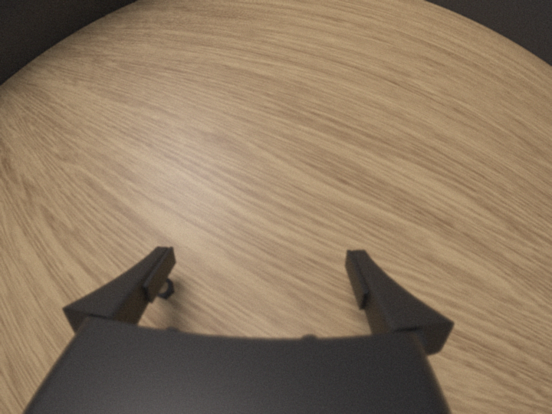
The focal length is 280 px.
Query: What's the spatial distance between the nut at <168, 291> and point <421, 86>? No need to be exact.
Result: 26 cm
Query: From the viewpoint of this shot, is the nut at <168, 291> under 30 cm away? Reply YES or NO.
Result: YES
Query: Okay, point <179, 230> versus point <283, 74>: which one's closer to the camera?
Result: Point <179, 230>
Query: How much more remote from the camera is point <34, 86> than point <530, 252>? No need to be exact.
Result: 13 cm
